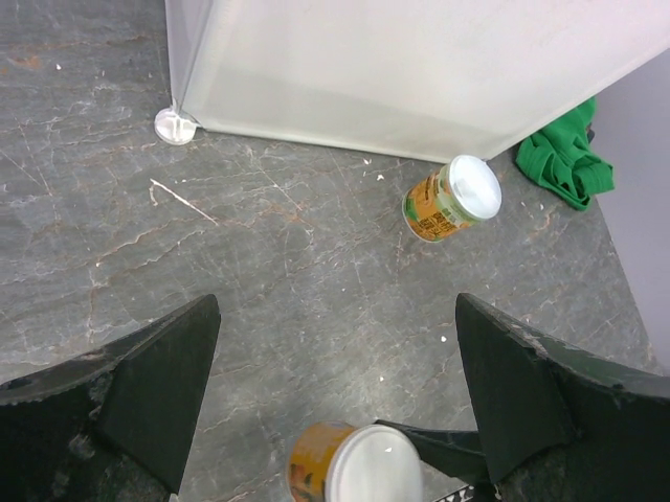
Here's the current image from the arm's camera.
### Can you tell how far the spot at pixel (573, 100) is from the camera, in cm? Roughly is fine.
44 cm.

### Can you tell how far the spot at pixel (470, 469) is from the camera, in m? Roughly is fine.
0.25 m.

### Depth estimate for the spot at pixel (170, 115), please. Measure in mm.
362 mm.

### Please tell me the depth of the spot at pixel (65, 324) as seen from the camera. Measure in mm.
291 mm.

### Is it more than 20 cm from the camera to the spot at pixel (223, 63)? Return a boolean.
True

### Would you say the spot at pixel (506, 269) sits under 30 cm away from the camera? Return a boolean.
False

